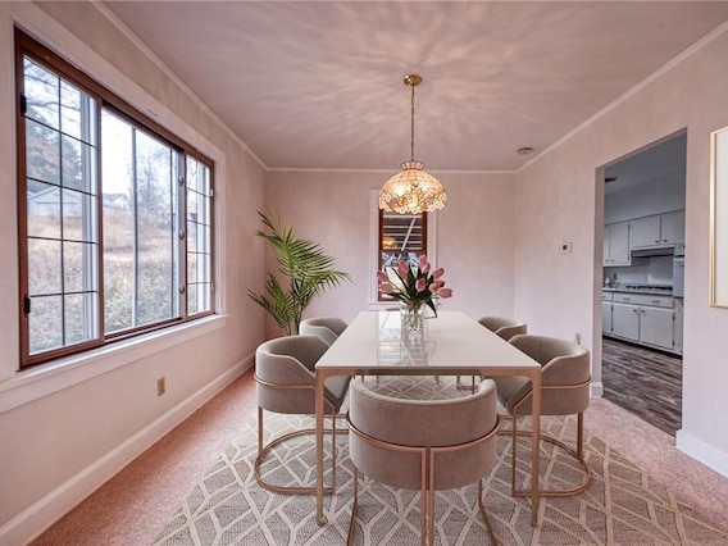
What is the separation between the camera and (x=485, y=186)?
4.83 metres

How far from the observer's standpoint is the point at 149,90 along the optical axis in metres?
2.34

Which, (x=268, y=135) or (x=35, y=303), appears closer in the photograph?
(x=35, y=303)

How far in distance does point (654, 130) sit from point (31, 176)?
378 cm

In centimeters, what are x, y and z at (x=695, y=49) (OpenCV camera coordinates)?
(209, -141, 204)

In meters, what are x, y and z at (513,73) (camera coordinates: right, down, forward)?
(1.07, -1.42, 2.37)

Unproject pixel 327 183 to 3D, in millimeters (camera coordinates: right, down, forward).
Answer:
(-501, -1260, 4844)

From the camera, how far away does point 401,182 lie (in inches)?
105

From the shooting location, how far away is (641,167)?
4.36 meters

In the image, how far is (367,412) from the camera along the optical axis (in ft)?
4.29

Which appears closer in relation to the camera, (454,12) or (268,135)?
(454,12)

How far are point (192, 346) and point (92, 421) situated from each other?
101 cm

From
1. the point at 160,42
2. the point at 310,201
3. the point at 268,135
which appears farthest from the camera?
the point at 310,201

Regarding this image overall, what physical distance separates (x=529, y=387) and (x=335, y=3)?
2.31 meters

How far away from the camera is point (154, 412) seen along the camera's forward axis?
2.39m

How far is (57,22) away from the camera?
167 cm

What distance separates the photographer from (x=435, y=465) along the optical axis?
1234 millimetres

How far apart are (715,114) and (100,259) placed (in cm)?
369

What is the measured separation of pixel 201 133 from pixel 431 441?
9.93ft

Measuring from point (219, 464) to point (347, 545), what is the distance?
40.2 inches

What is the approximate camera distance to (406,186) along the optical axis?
104 inches

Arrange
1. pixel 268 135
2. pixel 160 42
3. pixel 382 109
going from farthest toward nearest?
1. pixel 268 135
2. pixel 382 109
3. pixel 160 42

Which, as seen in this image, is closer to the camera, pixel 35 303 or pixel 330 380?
pixel 35 303
